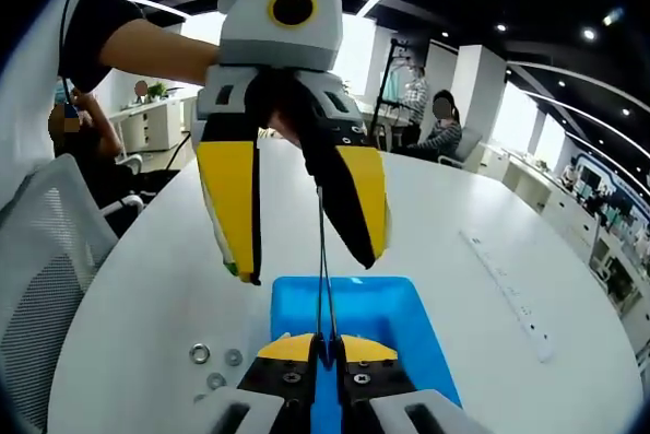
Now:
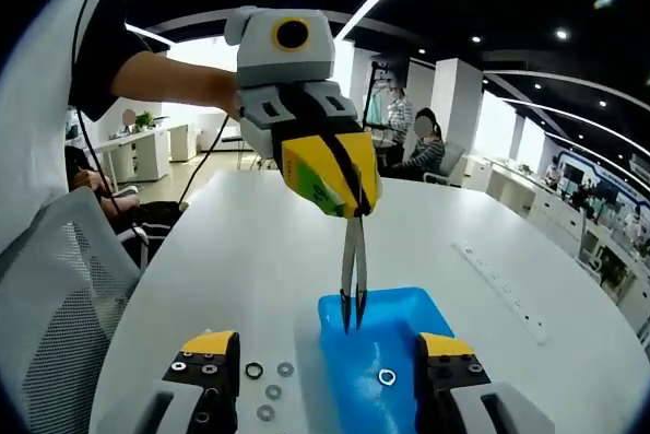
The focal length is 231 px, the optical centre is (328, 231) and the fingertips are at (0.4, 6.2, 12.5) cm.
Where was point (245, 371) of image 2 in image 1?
[189, 354]
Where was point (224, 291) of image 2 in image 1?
[191, 266]
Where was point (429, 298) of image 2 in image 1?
[416, 292]
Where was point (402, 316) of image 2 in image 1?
[384, 310]
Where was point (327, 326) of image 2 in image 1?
[278, 313]
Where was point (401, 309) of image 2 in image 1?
[383, 302]
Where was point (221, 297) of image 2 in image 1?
[186, 273]
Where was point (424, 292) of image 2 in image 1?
[411, 284]
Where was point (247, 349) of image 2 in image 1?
[199, 330]
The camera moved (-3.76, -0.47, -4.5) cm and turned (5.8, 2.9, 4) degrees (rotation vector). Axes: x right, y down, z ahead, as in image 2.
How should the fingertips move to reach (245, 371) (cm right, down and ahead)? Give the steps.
Match in image 1: (189, 354)
Lens distortion: too large to triangulate
Depth ≈ 17.9 cm
Right of the camera ≈ -7.9 cm
Down from the camera ≈ 13.1 cm
Offset = (right, down, depth) - fingertips = (-7.9, 13.1, 17.9) - (0.4, 6.2, 12.5) = (-8.3, 6.9, 5.4) cm
Would closing now pinch that exact spot? no
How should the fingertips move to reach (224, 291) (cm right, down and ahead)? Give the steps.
Match in image 1: (191, 266)
Lens distortion: too large to triangulate
Depth ≈ 26.6 cm
Right of the camera ≈ -13.3 cm
Down from the camera ≈ 7.5 cm
Offset = (right, down, depth) - fingertips = (-13.3, 7.5, 26.6) - (0.4, 6.2, 12.5) = (-13.7, 1.3, 14.1) cm
Would closing now pinch that exact spot? no
